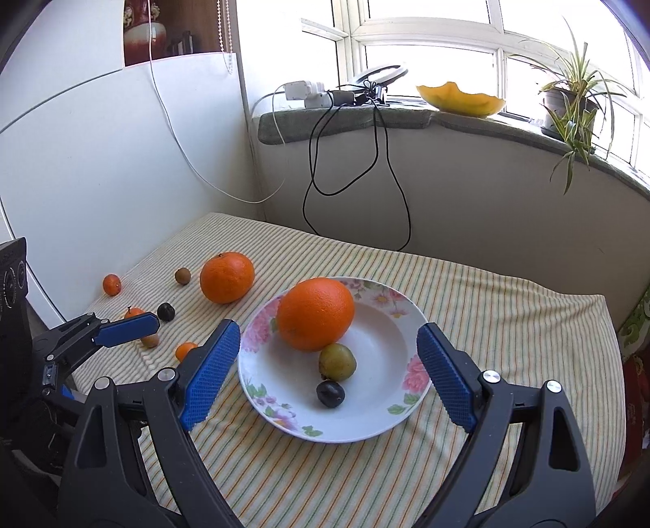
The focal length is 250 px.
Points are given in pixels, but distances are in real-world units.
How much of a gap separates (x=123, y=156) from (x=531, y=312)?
69.2 centimetres

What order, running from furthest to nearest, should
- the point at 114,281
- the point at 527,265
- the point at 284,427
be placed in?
the point at 527,265
the point at 114,281
the point at 284,427

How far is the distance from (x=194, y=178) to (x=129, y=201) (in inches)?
6.60

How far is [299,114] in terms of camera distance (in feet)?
1.631

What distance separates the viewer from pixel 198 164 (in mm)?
489

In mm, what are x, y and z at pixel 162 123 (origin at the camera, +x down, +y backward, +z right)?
(-274, -375, -337)

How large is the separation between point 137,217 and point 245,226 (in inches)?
9.21

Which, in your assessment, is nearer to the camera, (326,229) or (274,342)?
(274,342)

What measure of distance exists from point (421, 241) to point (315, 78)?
825mm

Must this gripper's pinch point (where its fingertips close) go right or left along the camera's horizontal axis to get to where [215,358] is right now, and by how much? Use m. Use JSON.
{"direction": "left", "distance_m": 0.045}

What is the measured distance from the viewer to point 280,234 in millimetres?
422

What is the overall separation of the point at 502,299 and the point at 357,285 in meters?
0.188

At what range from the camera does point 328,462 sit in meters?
0.147

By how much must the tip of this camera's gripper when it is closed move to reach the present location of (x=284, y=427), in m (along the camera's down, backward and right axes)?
(0.088, -0.020, -0.031)

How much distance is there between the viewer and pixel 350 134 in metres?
0.463

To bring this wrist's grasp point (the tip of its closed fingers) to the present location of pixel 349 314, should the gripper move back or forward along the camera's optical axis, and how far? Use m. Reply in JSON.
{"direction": "forward", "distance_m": 0.093}

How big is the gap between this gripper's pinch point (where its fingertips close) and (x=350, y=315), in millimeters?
98

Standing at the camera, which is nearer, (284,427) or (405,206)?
(284,427)

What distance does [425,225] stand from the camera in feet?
1.655

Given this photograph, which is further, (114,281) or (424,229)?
(424,229)

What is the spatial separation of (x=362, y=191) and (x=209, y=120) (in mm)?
398

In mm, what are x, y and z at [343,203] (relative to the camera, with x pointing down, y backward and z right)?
(-124, -570, 38)

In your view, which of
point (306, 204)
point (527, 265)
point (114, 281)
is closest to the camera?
point (114, 281)

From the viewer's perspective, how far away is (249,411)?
0.609 feet

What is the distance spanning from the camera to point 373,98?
0.528 metres

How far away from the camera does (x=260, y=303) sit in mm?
301

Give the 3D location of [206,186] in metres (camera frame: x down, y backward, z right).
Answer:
(-0.168, -0.527, -0.286)
